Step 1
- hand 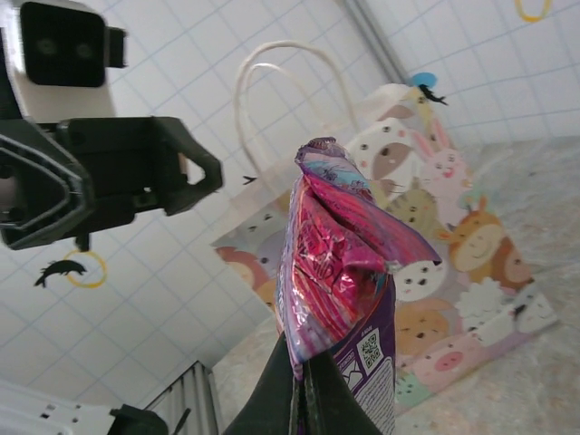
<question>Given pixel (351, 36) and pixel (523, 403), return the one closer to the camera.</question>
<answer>pixel (523, 403)</answer>
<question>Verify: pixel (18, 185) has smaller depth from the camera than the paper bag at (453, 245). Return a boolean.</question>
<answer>true</answer>
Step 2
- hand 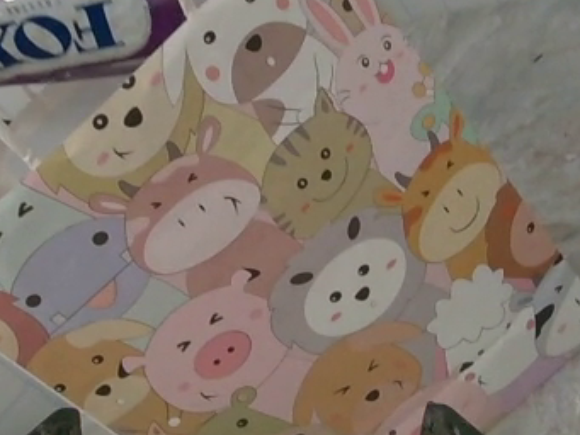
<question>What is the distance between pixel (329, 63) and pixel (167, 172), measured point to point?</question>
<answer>0.073 m</answer>
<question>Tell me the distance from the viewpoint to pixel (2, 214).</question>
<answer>0.223 m</answer>
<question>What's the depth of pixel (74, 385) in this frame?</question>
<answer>0.265 m</answer>
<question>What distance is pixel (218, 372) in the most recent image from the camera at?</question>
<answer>0.281 m</answer>
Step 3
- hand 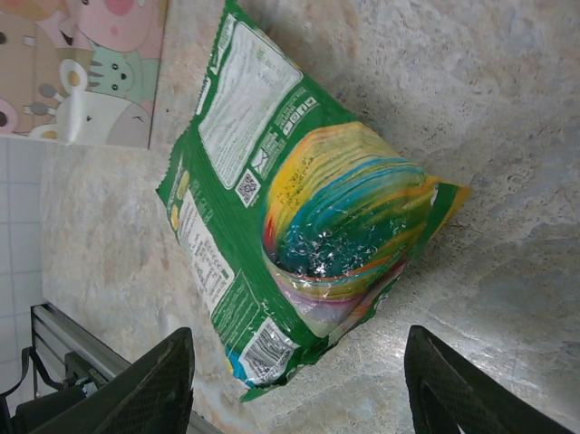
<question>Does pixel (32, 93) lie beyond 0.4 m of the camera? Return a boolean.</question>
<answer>false</answer>
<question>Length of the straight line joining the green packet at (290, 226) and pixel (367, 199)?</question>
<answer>0.030 m</answer>
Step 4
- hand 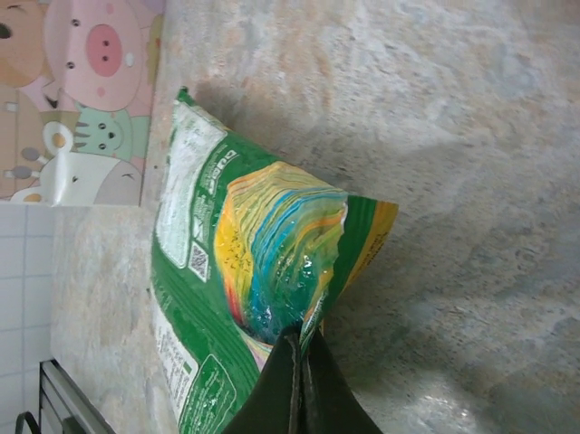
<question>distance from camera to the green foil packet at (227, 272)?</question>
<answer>0.111 m</answer>
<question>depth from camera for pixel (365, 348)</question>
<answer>0.111 m</answer>
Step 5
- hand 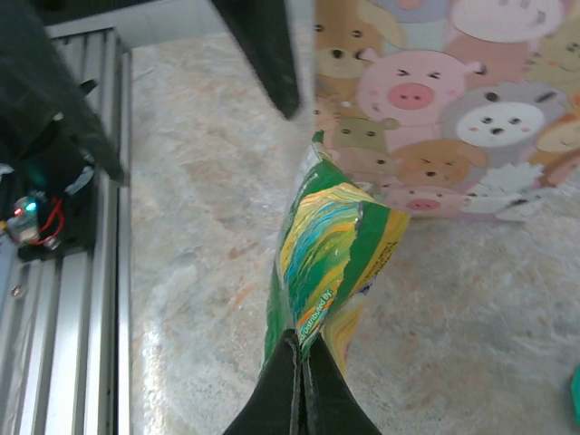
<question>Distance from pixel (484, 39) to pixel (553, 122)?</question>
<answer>0.088 m</answer>
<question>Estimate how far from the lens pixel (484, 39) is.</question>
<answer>0.177 m</answer>
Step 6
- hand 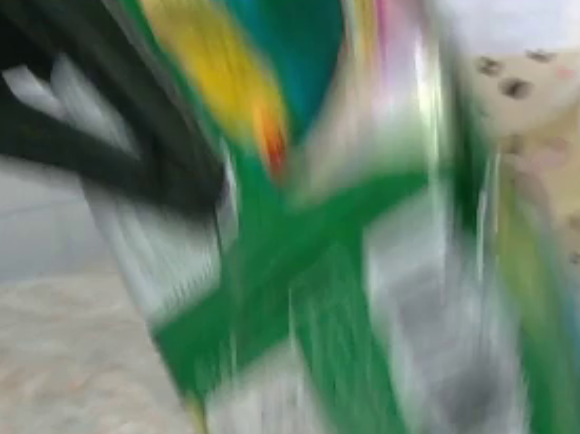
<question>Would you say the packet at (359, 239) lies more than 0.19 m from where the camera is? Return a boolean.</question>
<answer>false</answer>
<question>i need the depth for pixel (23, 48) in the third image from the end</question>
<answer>0.186 m</answer>
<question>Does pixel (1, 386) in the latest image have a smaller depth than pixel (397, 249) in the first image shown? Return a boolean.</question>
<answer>false</answer>
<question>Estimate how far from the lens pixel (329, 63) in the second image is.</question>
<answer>0.250 m</answer>
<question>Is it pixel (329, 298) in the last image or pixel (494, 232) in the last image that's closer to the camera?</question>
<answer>pixel (494, 232) in the last image</answer>
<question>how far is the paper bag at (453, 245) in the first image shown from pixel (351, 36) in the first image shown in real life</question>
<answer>0.636 m</answer>
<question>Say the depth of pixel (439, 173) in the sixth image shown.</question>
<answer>0.100 m</answer>
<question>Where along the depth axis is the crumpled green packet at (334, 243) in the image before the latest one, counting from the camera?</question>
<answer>0.088 m</answer>
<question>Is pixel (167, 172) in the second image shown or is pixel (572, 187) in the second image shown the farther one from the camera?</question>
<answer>pixel (572, 187) in the second image shown</answer>
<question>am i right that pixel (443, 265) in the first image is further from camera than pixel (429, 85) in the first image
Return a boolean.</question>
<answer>false</answer>
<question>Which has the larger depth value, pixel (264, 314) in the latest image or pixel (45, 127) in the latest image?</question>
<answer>pixel (45, 127) in the latest image</answer>
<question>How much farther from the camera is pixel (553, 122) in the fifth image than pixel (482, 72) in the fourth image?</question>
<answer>0.135 m</answer>
